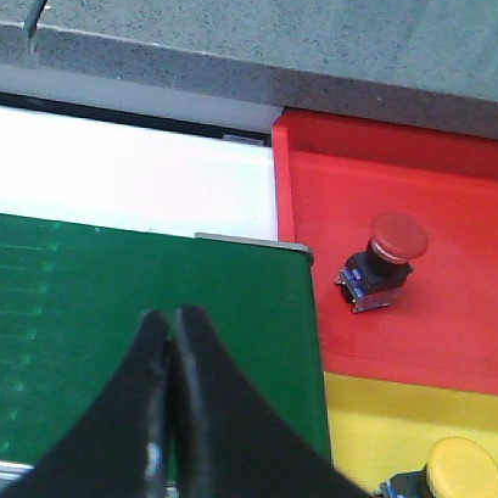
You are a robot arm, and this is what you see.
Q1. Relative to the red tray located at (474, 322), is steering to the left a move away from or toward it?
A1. Away from

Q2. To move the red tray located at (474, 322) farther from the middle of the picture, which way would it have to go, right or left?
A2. Right

